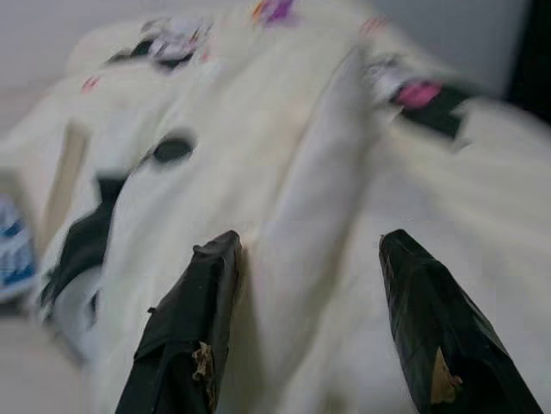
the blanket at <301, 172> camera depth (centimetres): 12.6
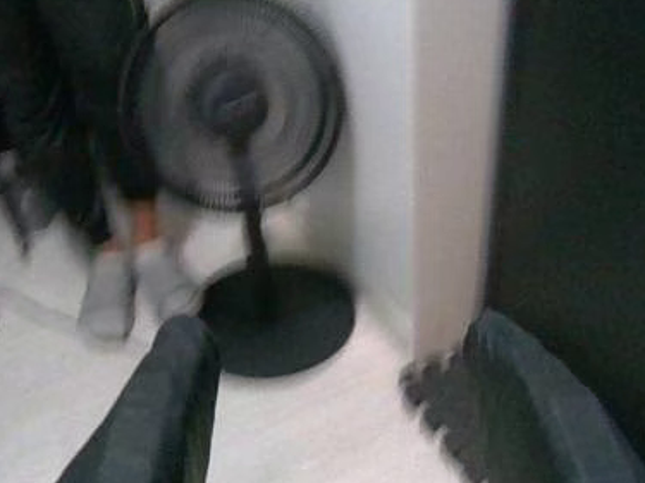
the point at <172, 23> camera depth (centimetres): 101.1
